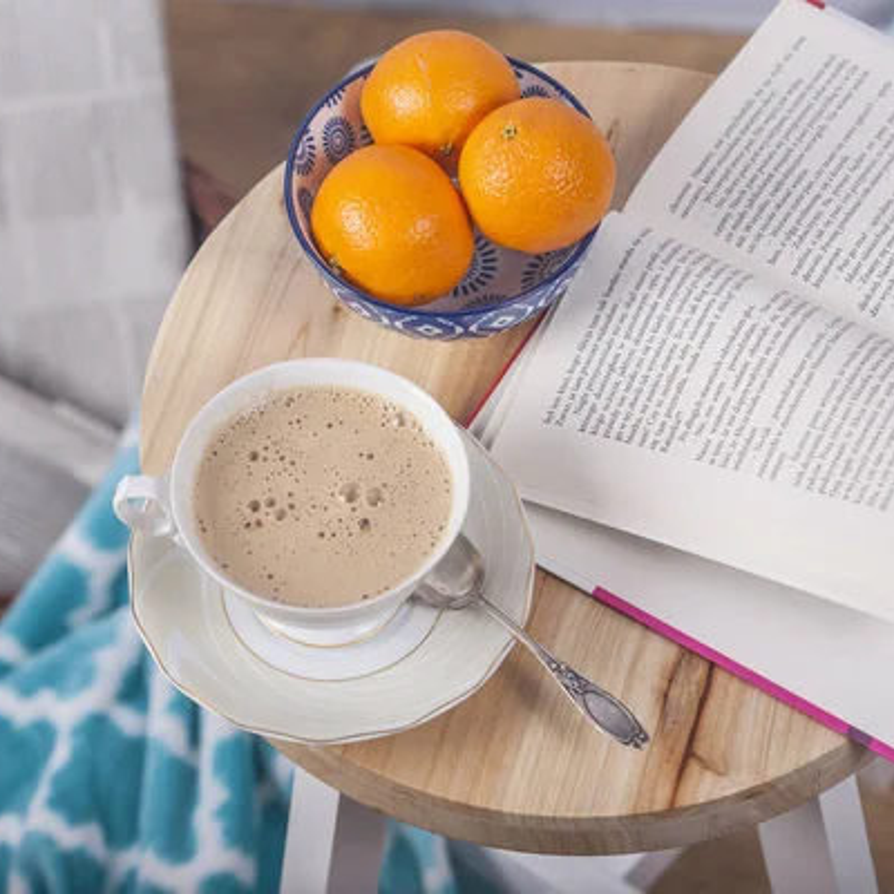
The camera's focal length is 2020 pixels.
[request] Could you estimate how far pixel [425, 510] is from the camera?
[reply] approximately 694 mm
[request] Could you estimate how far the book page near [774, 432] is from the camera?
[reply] approximately 737 mm
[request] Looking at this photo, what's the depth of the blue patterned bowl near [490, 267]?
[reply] approximately 793 mm
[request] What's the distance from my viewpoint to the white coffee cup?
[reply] approximately 704 mm
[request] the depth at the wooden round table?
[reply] approximately 729 mm
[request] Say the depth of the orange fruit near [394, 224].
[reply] approximately 724 mm
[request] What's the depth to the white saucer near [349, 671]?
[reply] approximately 717 mm
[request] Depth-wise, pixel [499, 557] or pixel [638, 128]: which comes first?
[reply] pixel [499, 557]
